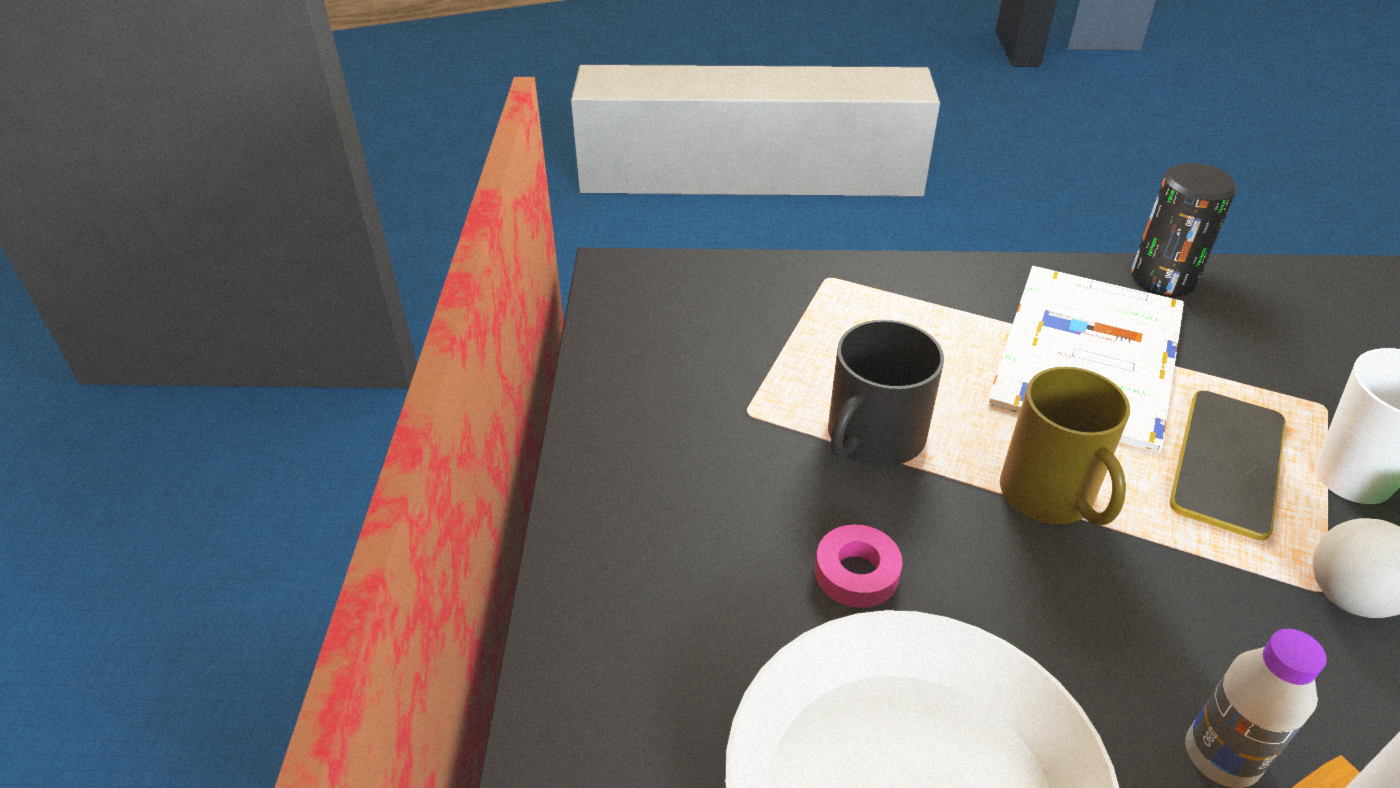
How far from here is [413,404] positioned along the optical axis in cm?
64.7

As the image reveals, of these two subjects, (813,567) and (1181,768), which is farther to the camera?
(813,567)

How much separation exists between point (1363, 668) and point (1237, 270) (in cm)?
49.0

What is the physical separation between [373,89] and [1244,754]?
261.8 cm

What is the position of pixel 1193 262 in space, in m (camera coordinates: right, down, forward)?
(0.493, -0.131, 1.008)

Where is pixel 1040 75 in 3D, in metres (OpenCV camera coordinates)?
(0.931, -0.871, 2.760)

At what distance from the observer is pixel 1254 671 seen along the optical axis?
609mm

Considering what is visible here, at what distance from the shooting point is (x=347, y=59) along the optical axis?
2.836 meters

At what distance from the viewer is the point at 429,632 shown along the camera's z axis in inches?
25.25

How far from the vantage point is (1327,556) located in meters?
0.738

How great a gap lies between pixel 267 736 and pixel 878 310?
0.985 m

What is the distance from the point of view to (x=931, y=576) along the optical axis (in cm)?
78.4

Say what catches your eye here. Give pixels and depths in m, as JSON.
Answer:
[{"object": "ball", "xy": [1361, 567], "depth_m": 0.716}]

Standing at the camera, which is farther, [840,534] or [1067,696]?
[840,534]

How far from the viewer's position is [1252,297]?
1.041m

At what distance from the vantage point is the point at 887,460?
2.827 ft

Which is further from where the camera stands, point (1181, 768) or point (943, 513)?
point (943, 513)

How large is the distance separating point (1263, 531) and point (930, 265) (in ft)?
1.390
